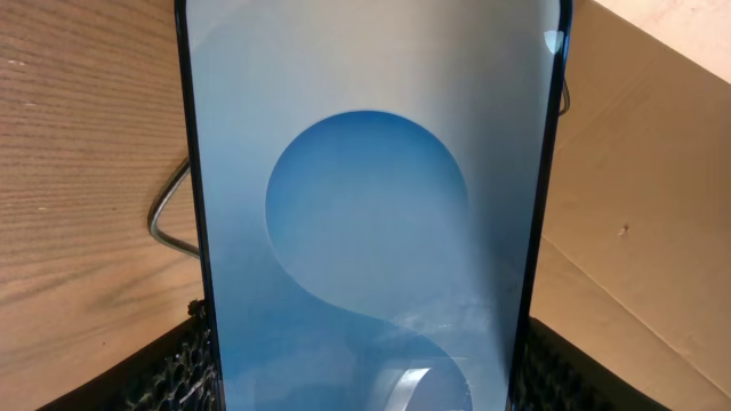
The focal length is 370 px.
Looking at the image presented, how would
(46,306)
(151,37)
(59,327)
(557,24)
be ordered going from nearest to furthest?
1. (557,24)
2. (151,37)
3. (46,306)
4. (59,327)

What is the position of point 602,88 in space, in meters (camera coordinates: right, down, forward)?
(0.466, -0.234, 0.732)

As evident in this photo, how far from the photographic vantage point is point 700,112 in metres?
0.67

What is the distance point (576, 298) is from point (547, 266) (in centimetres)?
8.6

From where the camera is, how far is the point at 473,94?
0.243ft

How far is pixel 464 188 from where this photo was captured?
0.08m

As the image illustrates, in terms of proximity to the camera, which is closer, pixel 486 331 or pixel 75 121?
pixel 486 331

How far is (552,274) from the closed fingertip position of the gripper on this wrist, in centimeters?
81.8

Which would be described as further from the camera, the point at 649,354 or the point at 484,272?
the point at 649,354

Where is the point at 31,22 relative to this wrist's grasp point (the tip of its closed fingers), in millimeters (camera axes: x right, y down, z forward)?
(-108, -93, 24)

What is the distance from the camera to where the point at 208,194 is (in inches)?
3.09

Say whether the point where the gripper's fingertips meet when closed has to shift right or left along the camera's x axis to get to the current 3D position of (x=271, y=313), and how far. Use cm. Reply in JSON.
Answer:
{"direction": "left", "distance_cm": 2.1}

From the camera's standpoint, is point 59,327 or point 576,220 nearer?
point 59,327

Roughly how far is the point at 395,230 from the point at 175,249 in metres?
0.26

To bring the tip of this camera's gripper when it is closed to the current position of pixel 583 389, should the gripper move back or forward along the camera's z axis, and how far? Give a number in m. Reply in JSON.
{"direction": "back", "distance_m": 0.032}

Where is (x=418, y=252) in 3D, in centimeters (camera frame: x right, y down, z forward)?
(1.1, 1.0, 8.2)

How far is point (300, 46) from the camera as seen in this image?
72 millimetres

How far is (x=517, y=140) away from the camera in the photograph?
0.250 feet

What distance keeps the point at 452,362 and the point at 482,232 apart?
0.106 feet

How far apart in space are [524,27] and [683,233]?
84.6 cm

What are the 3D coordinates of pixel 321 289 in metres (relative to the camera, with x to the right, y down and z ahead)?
(-0.011, 0.019, 0.084)

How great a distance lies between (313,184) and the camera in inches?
3.09

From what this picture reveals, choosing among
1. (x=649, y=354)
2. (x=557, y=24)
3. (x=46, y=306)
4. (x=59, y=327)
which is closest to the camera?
(x=557, y=24)

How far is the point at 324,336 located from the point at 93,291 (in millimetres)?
237

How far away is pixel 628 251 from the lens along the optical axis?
28.95 inches

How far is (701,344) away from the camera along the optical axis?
696mm
